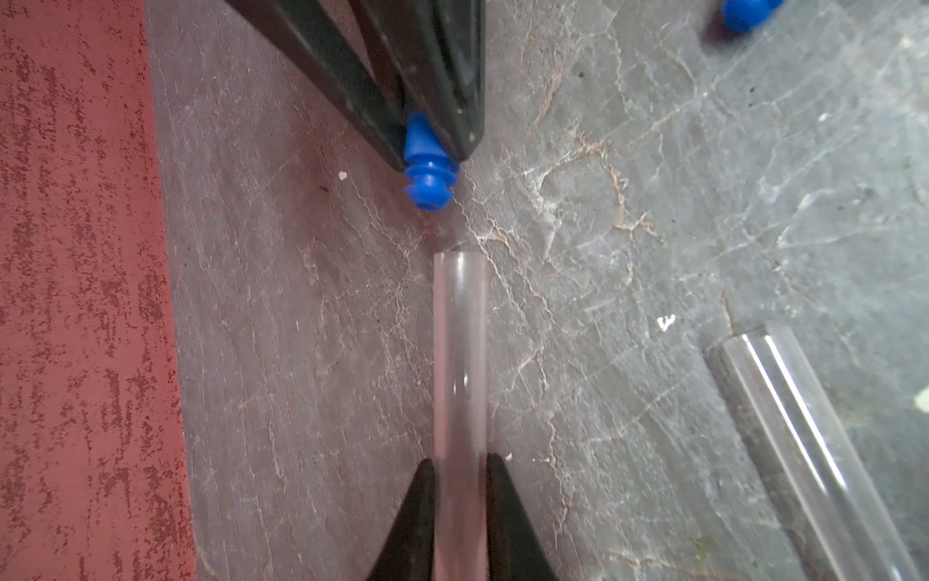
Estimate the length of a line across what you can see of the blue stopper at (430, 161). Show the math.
Actual size ≈ 1.3 cm
Edge pixels: (405, 161), (452, 161)
Size in pixels = 452 - 405 = 47 px
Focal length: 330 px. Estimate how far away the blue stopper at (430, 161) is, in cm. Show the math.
Distance from the camera = focal length · actual size / size in pixels = 330 · 1.3 / 47 = 9.1 cm
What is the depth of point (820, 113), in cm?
9.2
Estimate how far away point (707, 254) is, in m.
0.105
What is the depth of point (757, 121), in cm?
9.9
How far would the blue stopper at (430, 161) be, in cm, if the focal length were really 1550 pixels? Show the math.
Distance from the camera = focal length · actual size / size in pixels = 1550 · 1.3 / 47 = 42.9 cm
